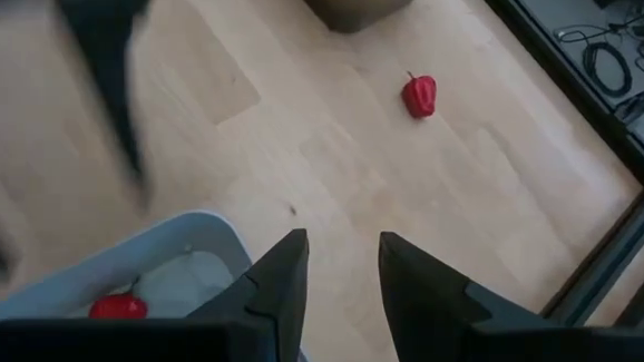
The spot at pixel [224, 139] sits 11.4 inches from the camera.
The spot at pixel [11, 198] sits 9.2 inches from the camera.
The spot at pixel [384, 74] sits 13.9 inches from the camera.
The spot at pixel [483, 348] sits 2.1 inches from the camera.
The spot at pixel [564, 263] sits 13.3 inches from the camera.
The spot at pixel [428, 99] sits 13.1 inches from the camera.
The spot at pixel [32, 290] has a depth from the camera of 6.3 inches.
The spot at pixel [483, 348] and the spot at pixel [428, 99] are 12.0 inches apart.
